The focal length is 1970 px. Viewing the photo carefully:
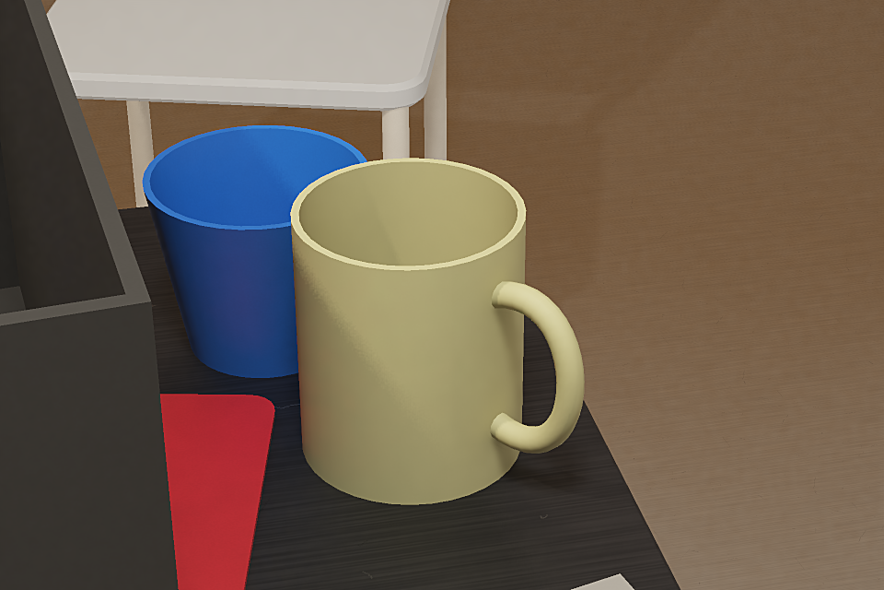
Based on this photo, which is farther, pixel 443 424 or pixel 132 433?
pixel 443 424

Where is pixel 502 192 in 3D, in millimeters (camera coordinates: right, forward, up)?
(23, 737, 38)

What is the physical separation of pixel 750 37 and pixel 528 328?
2505 mm

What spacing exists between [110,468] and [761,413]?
1.92 m

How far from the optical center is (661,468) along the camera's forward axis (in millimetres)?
2219

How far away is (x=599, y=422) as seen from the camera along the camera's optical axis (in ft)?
7.54

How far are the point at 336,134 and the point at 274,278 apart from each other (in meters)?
2.20

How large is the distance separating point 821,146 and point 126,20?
1184mm

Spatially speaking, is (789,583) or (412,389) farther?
(789,583)

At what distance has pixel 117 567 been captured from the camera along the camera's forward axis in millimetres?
467

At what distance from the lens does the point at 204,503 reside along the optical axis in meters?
0.73

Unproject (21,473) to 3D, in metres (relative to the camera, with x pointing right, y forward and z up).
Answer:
(-0.095, 0.446, -0.040)

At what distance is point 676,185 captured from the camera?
2808 mm

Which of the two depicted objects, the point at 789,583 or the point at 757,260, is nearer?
the point at 789,583

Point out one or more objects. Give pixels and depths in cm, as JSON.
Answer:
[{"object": "mug", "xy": [419, 333], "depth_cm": 69.6}]

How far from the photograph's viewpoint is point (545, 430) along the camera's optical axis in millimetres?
713

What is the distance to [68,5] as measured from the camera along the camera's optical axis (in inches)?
86.59

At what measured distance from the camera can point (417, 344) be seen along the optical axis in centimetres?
69.8
